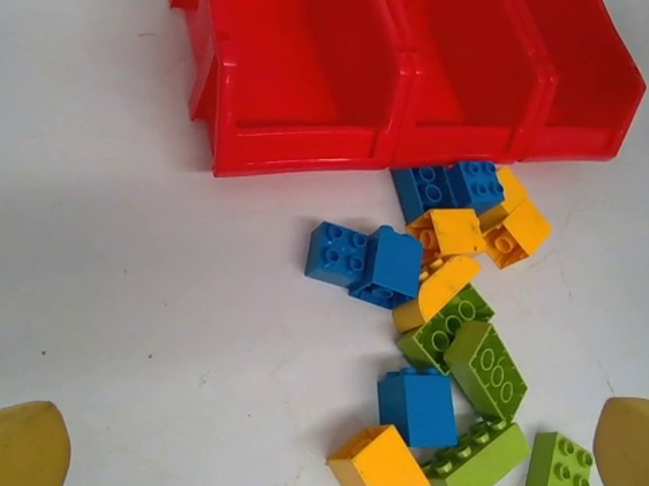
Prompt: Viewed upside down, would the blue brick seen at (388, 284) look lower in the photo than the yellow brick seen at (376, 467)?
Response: yes

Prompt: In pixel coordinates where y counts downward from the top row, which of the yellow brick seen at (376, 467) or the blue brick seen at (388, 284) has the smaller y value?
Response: the blue brick

